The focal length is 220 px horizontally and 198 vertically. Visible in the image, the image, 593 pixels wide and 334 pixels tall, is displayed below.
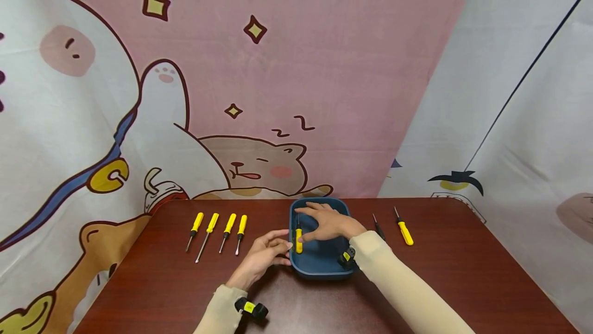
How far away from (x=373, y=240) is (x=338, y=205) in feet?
0.67

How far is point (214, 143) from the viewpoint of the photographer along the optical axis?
0.58 m

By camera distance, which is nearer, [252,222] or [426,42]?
[426,42]

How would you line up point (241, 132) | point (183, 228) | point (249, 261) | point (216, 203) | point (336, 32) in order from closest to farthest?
point (336, 32), point (249, 261), point (241, 132), point (183, 228), point (216, 203)

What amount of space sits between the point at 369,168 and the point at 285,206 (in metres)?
0.30

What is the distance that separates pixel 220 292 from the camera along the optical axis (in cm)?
41.0

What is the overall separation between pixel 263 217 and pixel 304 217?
12.9cm

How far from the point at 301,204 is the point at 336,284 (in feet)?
0.77

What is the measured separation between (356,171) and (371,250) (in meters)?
0.29

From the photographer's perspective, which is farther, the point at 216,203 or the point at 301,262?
the point at 216,203

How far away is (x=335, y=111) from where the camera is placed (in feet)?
1.65

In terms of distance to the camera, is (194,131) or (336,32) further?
(194,131)

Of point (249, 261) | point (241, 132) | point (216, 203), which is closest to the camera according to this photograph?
point (249, 261)

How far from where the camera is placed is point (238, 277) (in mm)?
428

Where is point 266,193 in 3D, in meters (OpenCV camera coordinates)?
(-0.079, 0.094, 0.725)

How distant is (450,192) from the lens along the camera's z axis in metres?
0.71

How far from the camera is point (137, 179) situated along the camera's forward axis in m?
0.60

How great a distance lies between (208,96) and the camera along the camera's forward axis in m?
0.48

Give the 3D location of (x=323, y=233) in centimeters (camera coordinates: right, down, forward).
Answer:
(7.3, 16.1, 48.7)

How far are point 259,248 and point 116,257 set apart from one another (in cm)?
40.0

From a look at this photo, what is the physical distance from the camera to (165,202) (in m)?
0.74

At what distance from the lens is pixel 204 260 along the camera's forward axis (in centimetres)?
56.6

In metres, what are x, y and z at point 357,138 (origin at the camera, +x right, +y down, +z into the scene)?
(0.174, -0.084, 0.562)
